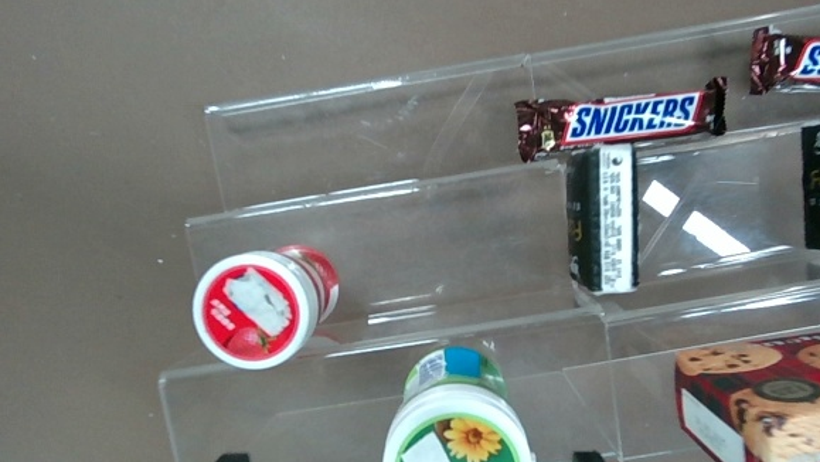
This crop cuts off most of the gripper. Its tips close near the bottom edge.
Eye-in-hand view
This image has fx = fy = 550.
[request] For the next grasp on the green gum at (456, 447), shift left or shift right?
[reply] Right
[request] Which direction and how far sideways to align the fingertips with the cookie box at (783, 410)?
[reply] 13.2 cm to the right
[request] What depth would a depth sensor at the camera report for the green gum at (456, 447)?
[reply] About 19.2 cm
